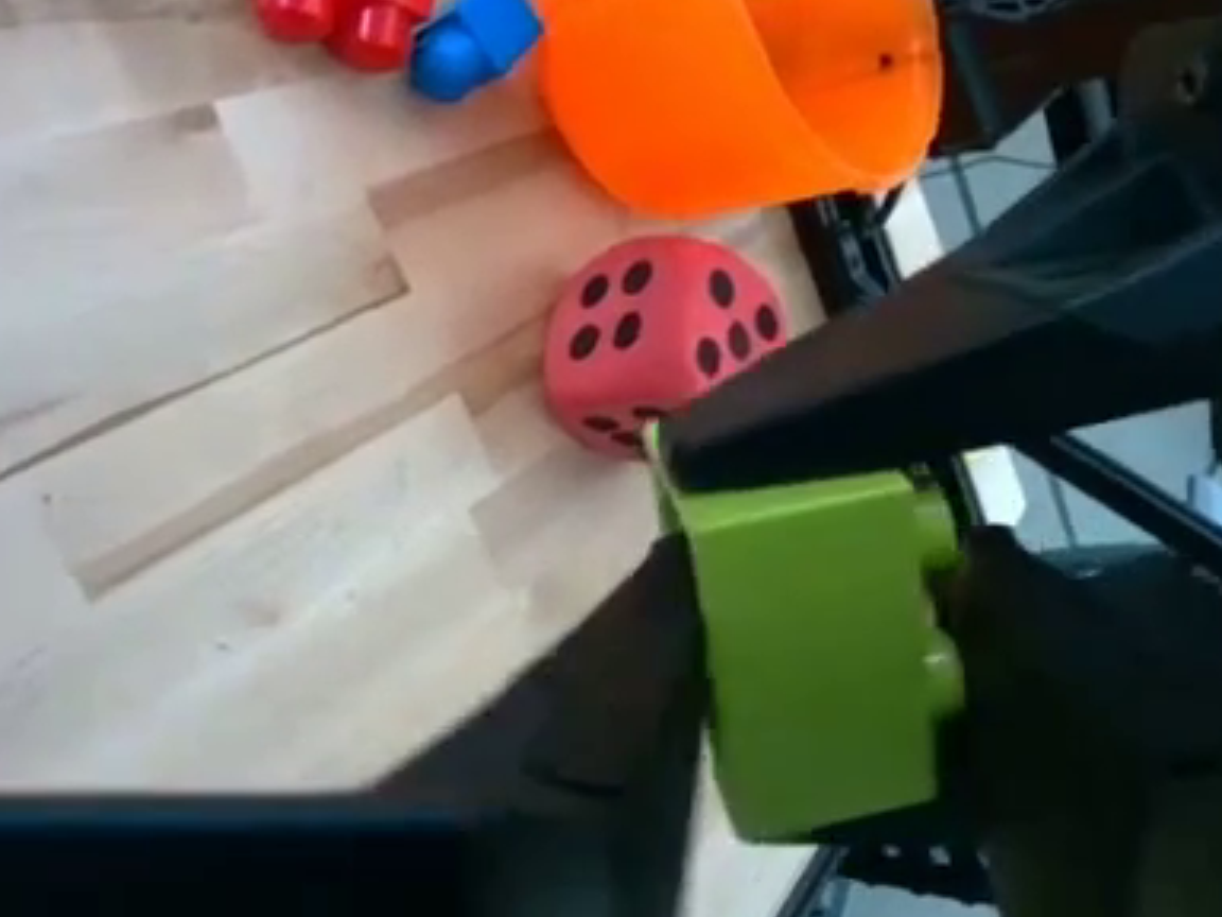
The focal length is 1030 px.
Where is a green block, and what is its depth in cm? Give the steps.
Location: (819, 555)
Edge pixels: (800, 485), (869, 812)
Size in pixels = sqrt((869 - 800)^2 + (812 - 485)^2) = 334 px
Actual size ≈ 3.2 cm
Depth = focal length * actual size / size in pixels = 1030 * 3.2 / 334 = 9.9 cm
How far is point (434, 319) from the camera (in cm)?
41.6
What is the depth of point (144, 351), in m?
0.328
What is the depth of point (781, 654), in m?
0.093
